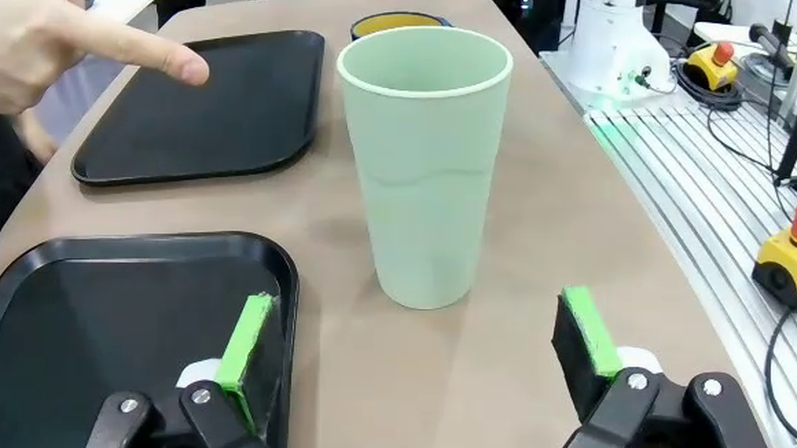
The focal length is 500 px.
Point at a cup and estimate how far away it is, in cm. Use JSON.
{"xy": [406, 140], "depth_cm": 22.8}
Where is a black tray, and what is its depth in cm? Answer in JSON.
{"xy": [246, 122], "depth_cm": 50.0}
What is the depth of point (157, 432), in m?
0.082
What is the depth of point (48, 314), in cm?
28.7
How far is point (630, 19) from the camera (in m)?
0.762
